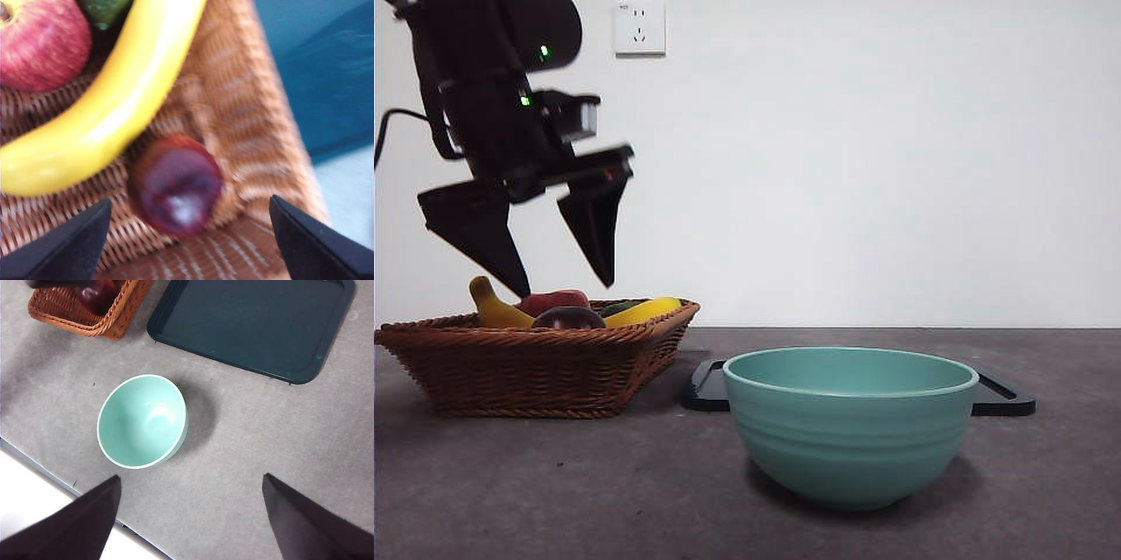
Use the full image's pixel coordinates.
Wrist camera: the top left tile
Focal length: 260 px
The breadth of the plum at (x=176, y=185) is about 5 cm.
